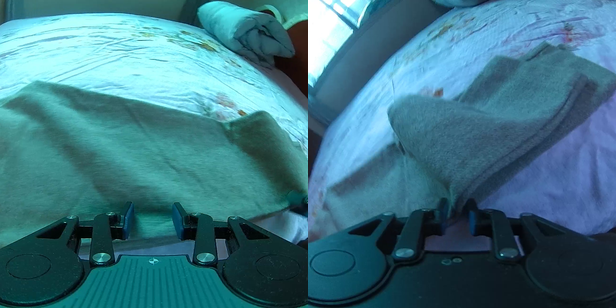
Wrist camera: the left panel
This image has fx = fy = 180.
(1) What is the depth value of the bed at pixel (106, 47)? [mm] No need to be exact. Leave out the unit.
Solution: 418
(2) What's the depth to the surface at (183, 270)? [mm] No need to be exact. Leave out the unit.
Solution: 54
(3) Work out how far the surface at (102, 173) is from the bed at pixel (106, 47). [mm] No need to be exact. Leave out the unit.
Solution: 408
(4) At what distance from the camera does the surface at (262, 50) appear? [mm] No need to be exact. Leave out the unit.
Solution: 776
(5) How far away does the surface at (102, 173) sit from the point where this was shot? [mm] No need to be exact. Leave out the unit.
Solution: 177
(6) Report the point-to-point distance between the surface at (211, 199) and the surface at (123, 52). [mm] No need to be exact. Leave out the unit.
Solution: 427
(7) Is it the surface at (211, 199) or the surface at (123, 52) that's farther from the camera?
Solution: surface at (123, 52)
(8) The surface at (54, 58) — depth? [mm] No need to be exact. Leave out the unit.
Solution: 339
